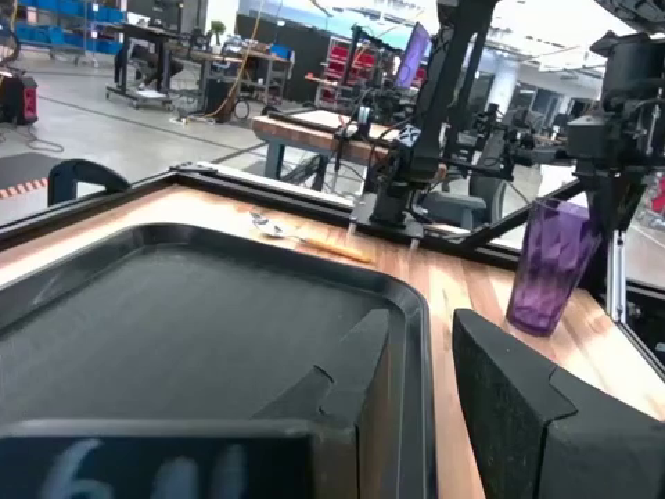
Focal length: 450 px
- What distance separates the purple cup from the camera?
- 0.523 m
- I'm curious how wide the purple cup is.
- 0.075 m
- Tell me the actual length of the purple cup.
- 0.169 m
